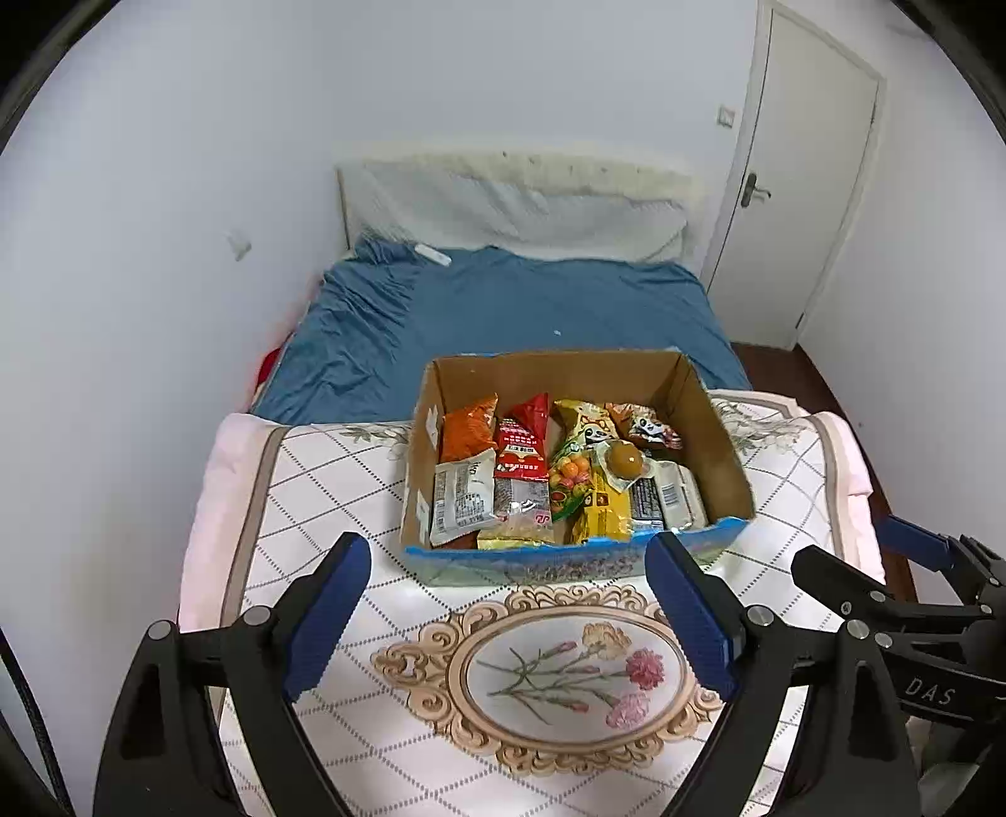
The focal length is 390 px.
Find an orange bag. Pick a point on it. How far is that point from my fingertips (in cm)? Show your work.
Where the fingertips would meet: pixel (504, 523), depth ~ 13.1 cm
Orange bag: pixel (469, 427), depth ~ 46.1 cm
Forward = object depth - fingertip depth = 46.1 - 13.1 = 33.0 cm
Right of the fingertips ~ -4.3 cm
Down from the fingertips ~ -2.9 cm
Total distance = sqrt(forward**2 + right**2 + down**2) = sqrt(33.0**2 + (-4.3)**2 + (-2.9)**2) = 33.4 cm
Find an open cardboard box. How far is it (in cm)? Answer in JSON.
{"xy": [717, 427], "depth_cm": 39.4}
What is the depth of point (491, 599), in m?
0.379
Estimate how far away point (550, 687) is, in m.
0.309
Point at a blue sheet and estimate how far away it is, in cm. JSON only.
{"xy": [503, 307], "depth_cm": 125.9}
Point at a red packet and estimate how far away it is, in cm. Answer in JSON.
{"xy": [522, 446], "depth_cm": 46.6}
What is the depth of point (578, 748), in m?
0.256
